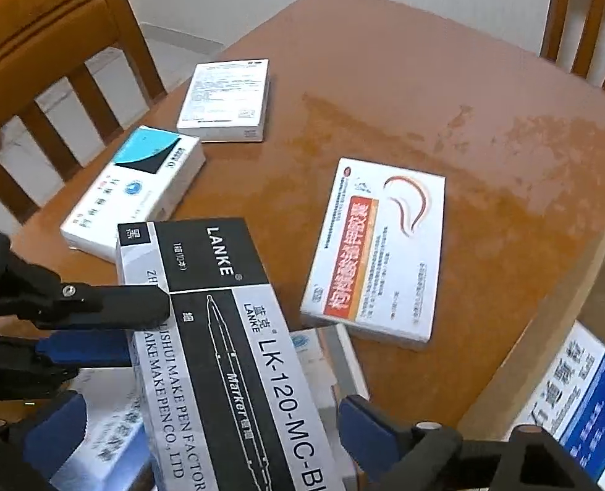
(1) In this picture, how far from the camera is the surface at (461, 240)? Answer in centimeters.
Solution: 32.7 cm
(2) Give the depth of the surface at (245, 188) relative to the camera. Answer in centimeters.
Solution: 35.7 cm
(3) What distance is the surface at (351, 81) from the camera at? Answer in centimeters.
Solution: 43.3 cm
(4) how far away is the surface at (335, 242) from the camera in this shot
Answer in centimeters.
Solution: 30.2 cm
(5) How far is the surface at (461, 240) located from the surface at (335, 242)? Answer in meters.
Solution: 0.099 m
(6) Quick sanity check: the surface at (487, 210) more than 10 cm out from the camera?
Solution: Yes
